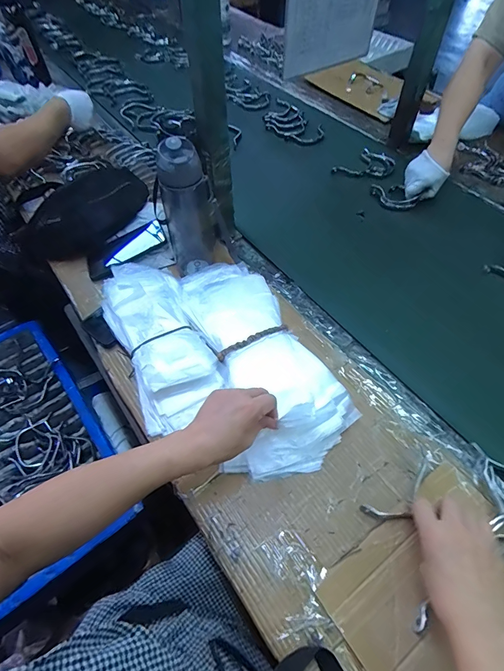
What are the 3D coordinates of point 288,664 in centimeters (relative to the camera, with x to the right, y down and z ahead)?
(3.6, 32.3, 36.5)

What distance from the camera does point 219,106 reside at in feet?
1.854

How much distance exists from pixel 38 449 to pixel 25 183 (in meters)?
0.648

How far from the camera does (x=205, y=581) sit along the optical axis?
0.505 metres

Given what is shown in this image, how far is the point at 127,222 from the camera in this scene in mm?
784

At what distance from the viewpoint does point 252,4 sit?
6.157 feet

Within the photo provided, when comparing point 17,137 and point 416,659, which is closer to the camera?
point 416,659

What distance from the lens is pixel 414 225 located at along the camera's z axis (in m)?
0.753

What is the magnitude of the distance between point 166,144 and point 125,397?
379 mm

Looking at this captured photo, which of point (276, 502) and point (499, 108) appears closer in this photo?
point (276, 502)

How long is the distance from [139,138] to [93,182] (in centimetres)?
35.3

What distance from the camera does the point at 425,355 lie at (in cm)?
65.0

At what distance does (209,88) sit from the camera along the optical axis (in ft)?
1.776

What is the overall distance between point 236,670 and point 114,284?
0.539 meters

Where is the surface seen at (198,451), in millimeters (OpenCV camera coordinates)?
(-59, 130, 414)

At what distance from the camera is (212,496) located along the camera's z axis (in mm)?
488

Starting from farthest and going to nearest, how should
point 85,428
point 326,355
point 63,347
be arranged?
point 63,347 > point 85,428 > point 326,355

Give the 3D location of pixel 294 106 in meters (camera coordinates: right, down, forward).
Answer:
(0.119, -0.635, 1.030)

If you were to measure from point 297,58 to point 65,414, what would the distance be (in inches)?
32.51

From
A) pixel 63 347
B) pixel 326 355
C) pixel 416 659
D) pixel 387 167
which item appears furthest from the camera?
pixel 63 347

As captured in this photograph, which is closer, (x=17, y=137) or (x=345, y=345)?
(x=345, y=345)

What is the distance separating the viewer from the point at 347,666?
38.6 centimetres

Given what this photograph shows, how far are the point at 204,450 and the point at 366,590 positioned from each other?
24.1cm
